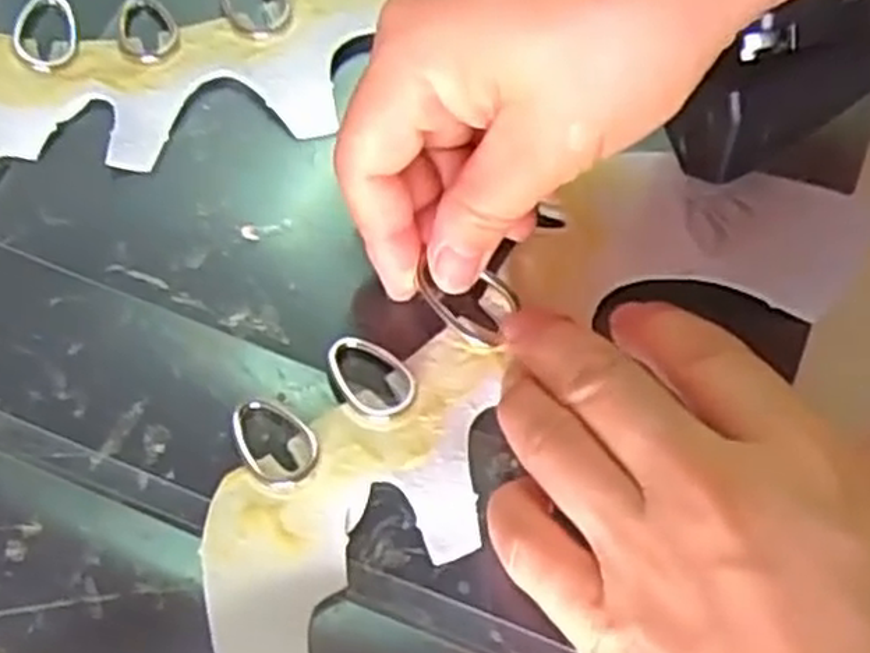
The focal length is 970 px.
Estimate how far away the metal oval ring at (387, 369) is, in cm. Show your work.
Endpoints: (329, 379), (415, 379)
Actual size ~ 2.4 cm
Size in the image = 415 - 329 = 86 px
Depth = focal length * actual size / size in the image = 970 * 2.4 / 86 = 27.1 cm
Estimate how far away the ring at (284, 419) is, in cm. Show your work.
Endpoints: (235, 442), (318, 442)
Actual size ~ 2.2 cm
Size in the image = 318 - 235 = 83 px
Depth = focal length * actual size / size in the image = 970 * 2.2 / 83 = 25.7 cm
